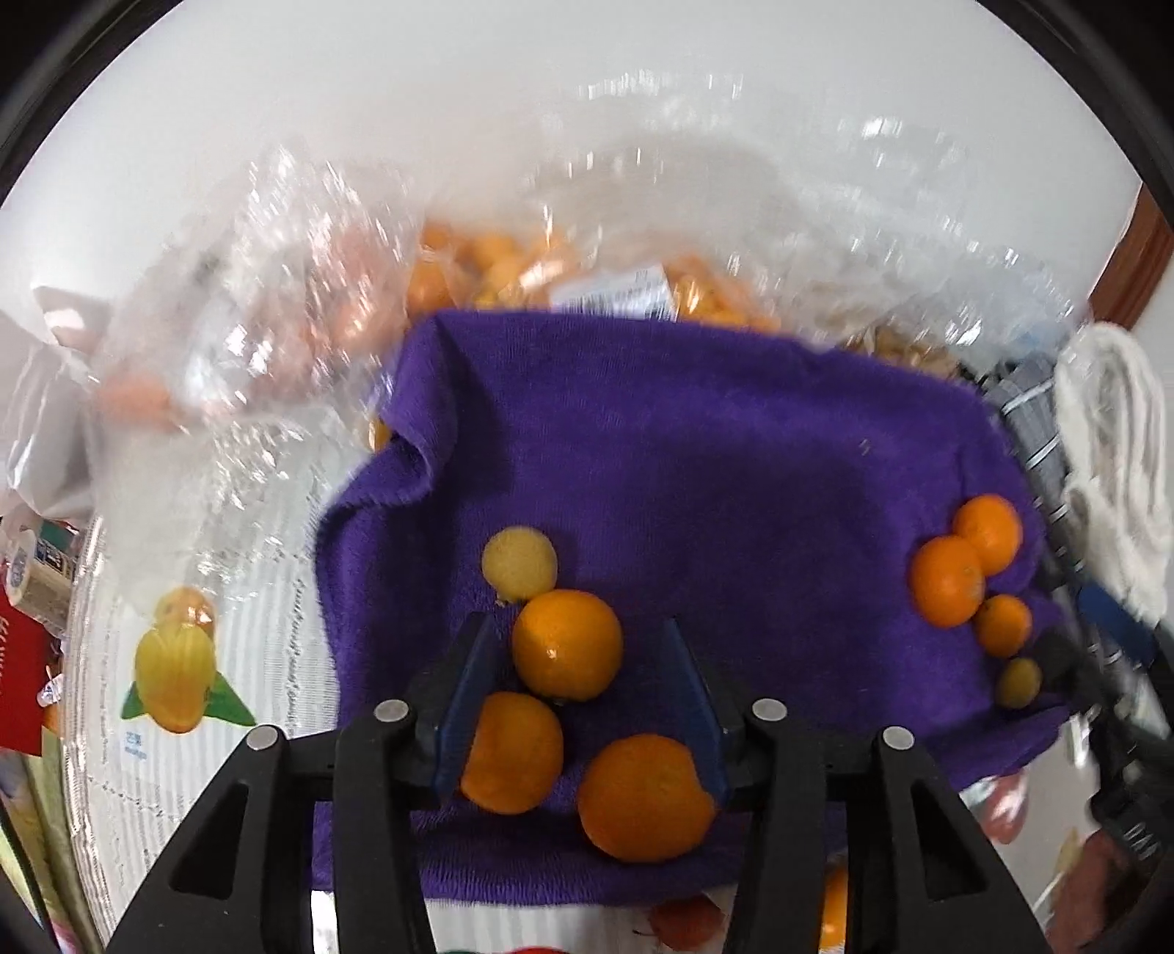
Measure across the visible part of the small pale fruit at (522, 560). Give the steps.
Actual span ≈ 2.3 cm
Edges: (485, 577), (553, 548)
Span in the image = √((553 - 485)² + (577 - 548)²) = 74 px
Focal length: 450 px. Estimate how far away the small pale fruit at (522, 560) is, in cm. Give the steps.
Distance = focal length · actual span / span in the image = 450 · 2.3 / 74 = 14.0 cm
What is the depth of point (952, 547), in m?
0.143
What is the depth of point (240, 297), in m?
0.141
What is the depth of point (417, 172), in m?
0.174
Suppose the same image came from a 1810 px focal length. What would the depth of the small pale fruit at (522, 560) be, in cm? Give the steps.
Distance = focal length · actual span / span in the image = 1810 · 2.3 / 74 = 56.3 cm
